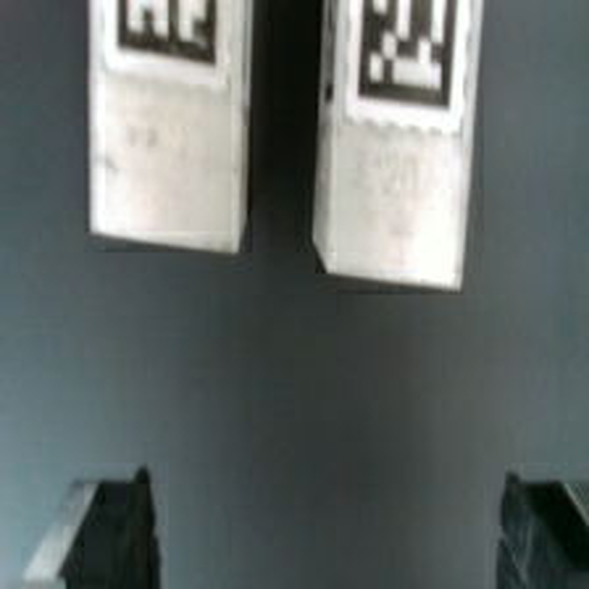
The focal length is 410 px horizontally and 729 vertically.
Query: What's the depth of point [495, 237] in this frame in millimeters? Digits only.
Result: 124
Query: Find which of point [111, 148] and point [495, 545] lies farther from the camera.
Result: point [495, 545]
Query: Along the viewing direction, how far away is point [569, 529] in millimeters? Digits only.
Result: 70
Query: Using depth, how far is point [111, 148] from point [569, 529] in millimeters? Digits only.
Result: 93
